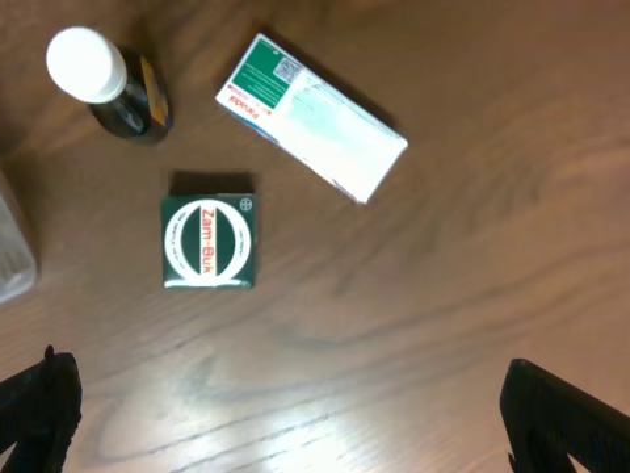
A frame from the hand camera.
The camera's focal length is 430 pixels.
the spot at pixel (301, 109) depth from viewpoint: 0.27 m
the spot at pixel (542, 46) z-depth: 0.32 m
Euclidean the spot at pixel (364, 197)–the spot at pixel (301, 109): 0.07 m
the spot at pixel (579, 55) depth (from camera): 0.32 m
